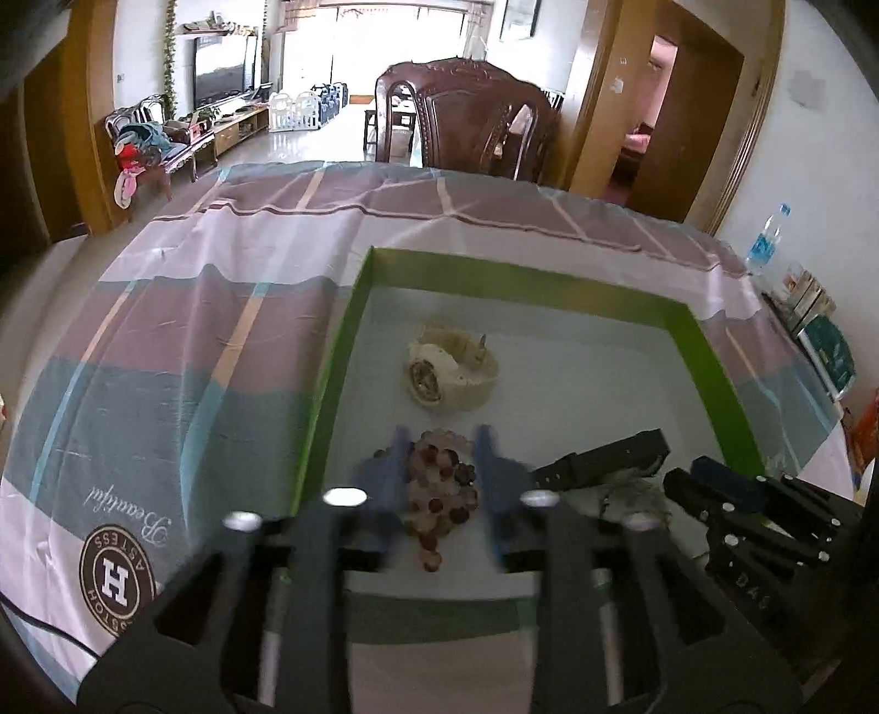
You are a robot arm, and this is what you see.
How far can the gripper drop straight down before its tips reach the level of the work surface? Around 0.08 m
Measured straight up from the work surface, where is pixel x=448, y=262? Around 0.07 m
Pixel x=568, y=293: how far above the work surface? Around 0.06 m
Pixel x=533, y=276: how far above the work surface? Around 0.07 m
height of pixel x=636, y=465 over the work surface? Around 0.03 m
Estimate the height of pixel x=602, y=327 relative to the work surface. Around 0.03 m
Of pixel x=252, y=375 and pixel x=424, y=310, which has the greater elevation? Pixel x=424, y=310
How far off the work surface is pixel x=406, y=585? Around 0.00 m
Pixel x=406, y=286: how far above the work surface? Around 0.04 m
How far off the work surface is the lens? Around 0.20 m
